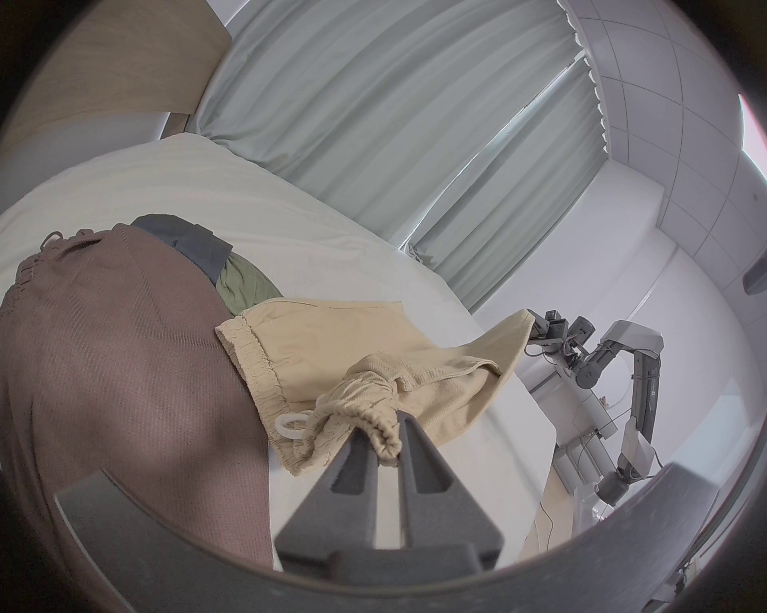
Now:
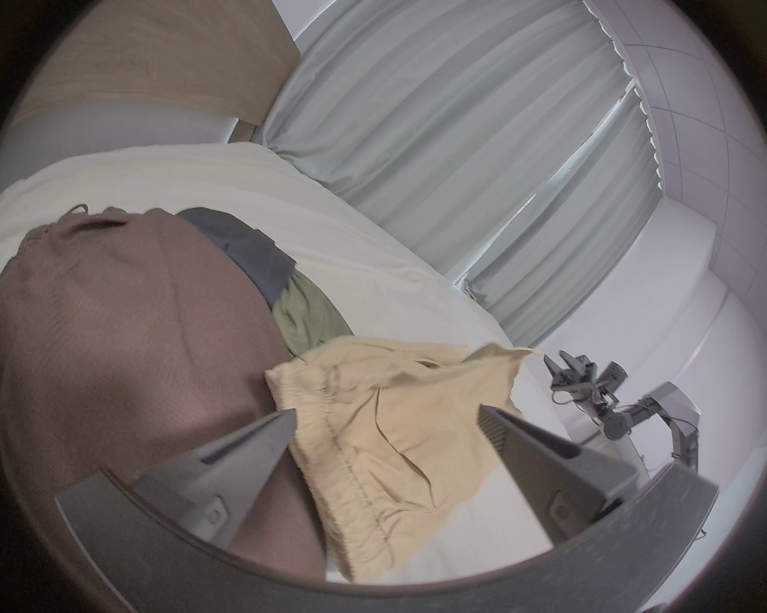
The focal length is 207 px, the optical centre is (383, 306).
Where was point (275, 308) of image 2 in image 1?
[217, 284]
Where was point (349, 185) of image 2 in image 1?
[286, 162]
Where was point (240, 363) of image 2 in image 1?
[197, 323]
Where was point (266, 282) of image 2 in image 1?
[208, 266]
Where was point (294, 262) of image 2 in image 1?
[230, 247]
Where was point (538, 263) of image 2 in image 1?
[479, 223]
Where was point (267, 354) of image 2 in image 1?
[215, 316]
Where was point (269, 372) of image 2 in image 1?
[217, 328]
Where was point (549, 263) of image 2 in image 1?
[491, 223]
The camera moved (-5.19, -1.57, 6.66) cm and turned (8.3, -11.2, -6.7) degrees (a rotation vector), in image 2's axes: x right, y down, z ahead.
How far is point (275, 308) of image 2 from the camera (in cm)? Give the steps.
Same point in image 1: (217, 284)
Lens distortion: too large to triangulate
Depth ≈ 17.0 cm
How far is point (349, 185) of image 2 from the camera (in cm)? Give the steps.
Same point in image 1: (286, 162)
Lens distortion: too large to triangulate
Depth ≈ 94.3 cm
